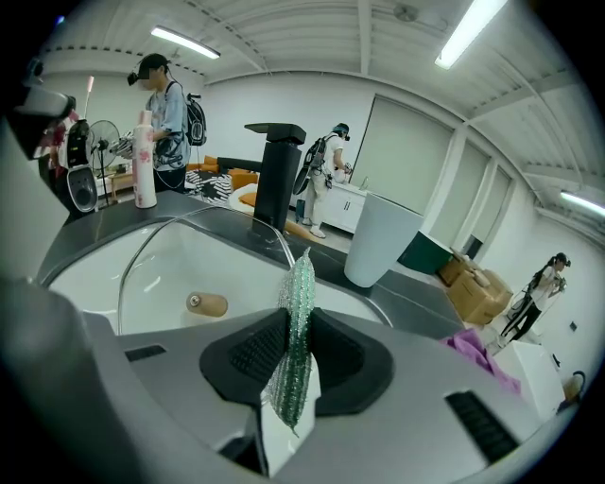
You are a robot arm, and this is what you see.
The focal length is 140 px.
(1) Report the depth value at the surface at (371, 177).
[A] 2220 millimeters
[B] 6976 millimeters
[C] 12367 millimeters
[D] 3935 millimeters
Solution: [A] 2220 millimeters
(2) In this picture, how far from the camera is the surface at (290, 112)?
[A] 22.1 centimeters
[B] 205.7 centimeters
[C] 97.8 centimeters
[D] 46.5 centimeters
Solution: [B] 205.7 centimeters
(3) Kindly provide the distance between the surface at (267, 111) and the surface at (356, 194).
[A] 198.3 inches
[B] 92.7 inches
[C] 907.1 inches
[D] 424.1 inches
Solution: [B] 92.7 inches
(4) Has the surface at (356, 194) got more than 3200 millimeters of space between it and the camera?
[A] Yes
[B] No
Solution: [B] No
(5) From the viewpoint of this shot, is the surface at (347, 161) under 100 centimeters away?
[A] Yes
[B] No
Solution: [B] No
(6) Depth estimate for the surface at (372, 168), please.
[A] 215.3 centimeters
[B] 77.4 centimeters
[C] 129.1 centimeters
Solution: [A] 215.3 centimeters
